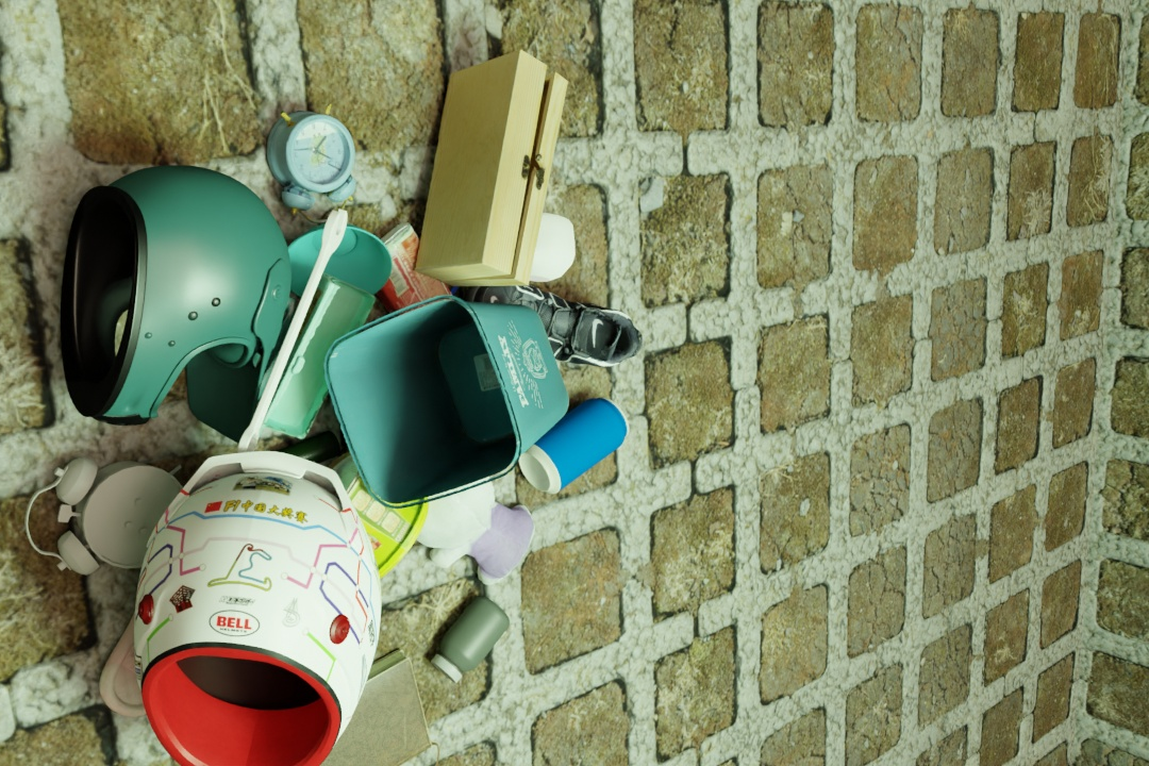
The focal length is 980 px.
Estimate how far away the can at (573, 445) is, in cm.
132.0
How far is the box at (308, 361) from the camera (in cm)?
106.0
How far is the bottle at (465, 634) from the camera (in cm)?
127.9
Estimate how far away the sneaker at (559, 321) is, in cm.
123.3
